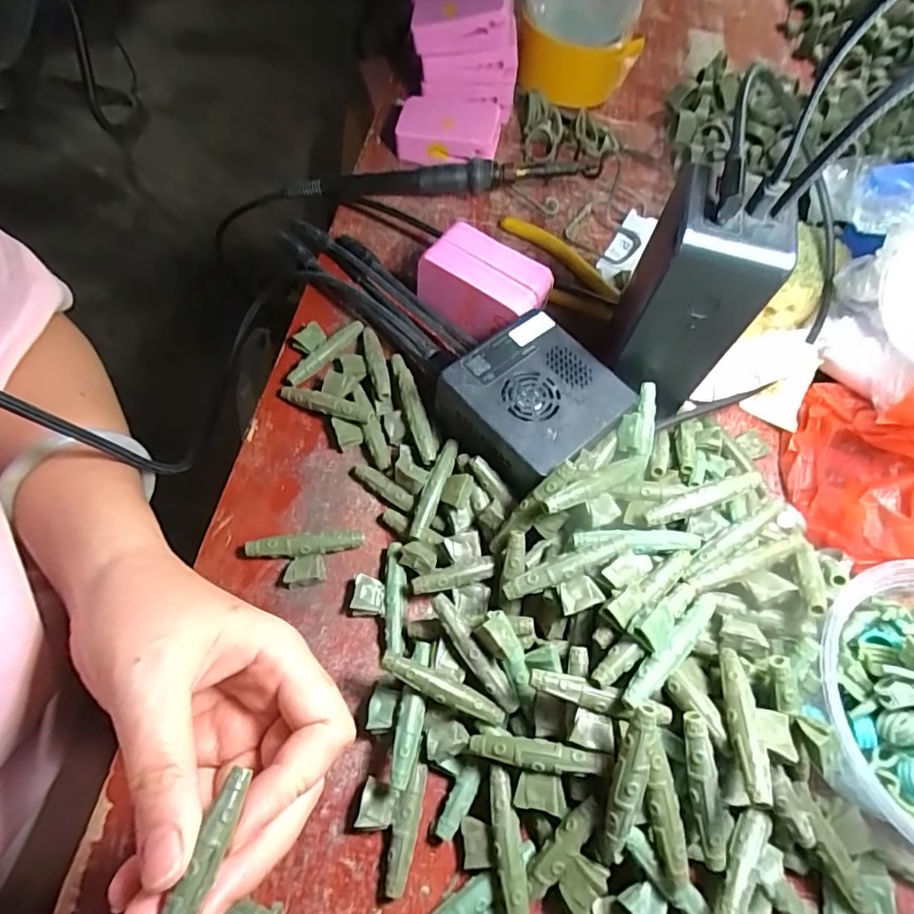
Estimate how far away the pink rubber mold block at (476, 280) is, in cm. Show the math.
Edge pixels: (429, 247), (540, 307)
Physical span: about 7.5 cm
Span in pixels = sqrt((540 - 429)^2 + (307 - 247)^2) = 126 px
Focal length: about 560 px
Depth = focal length * physical span / span in pixels = 560 * 7.5 / 126 = 33.3 cm
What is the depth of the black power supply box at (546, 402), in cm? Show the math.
Edge pixels: (469, 351), (580, 449)
Physical span: about 7.6 cm
Span in pixels = sqrt((580 - 469)^2 + (449 - 351)^2) = 148 px
Depth = focal length * physical span / span in pixels = 560 * 7.6 / 148 = 28.8 cm
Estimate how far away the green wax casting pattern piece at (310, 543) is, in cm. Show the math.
Edge pixels: (241, 551), (364, 540)
Physical span: about 6.0 cm
Span in pixels = sqrt((364 - 241)^2 + (551 - 540)^2) = 123 px
Depth = focal length * physical span / span in pixels = 560 * 6.0 / 123 = 27.3 cm
